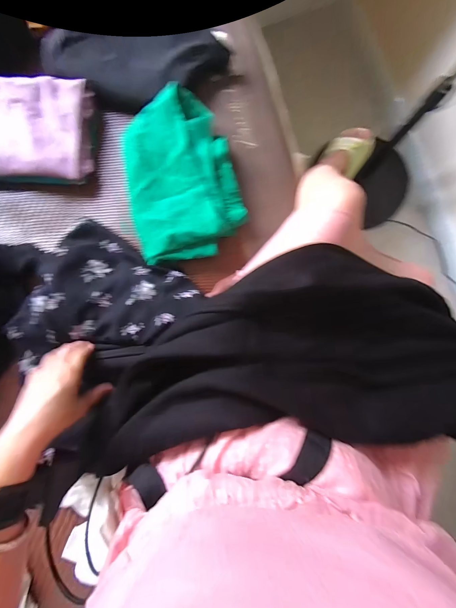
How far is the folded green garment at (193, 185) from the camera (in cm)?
41.9
